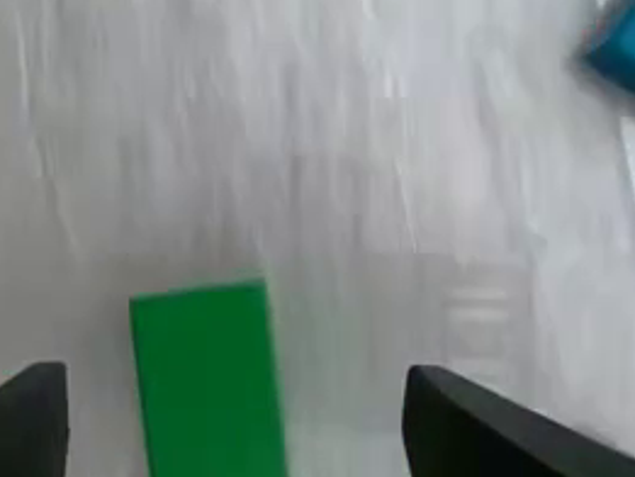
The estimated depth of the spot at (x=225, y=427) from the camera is 162 mm.
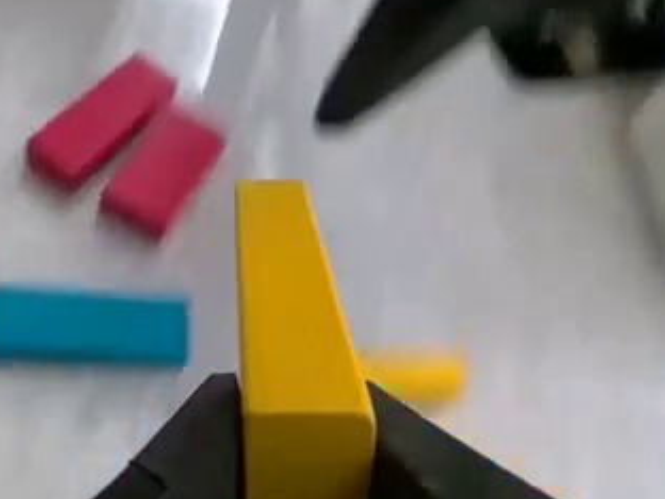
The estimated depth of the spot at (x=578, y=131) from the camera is 431 mm.
